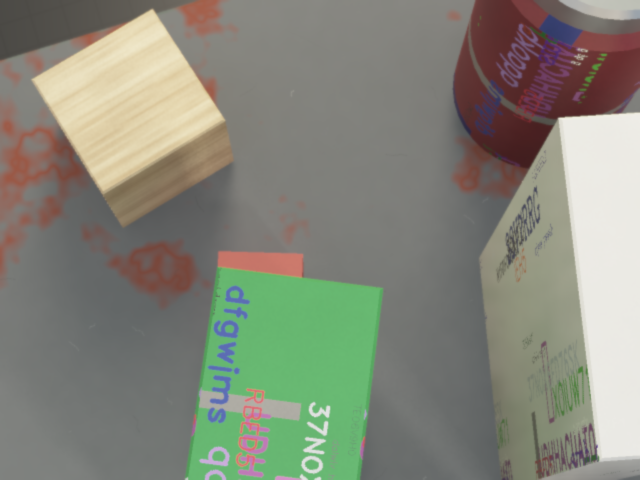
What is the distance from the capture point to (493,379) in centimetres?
48.8

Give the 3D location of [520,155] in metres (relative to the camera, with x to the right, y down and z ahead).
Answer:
(0.077, -0.032, 0.495)

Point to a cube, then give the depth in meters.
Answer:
(137, 117), 0.465 meters

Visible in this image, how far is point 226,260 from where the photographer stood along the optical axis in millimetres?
474

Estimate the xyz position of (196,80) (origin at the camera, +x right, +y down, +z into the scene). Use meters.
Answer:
(-0.045, -0.058, 0.468)

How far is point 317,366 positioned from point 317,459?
0.89 inches

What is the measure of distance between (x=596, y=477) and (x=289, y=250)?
0.494ft

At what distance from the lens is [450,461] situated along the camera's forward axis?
48.8cm

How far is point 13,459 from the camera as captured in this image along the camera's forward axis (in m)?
0.488

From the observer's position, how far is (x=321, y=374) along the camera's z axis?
31.8 cm

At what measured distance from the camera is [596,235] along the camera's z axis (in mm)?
332

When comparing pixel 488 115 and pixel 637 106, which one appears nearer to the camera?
pixel 488 115

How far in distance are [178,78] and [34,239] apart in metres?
0.092

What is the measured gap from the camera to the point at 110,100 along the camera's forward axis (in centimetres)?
46.7

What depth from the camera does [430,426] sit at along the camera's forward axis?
49.1 centimetres

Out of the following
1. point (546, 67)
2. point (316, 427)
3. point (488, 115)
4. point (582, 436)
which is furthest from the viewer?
point (488, 115)

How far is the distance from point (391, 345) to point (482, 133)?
3.49 inches

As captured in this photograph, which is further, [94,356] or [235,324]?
[94,356]
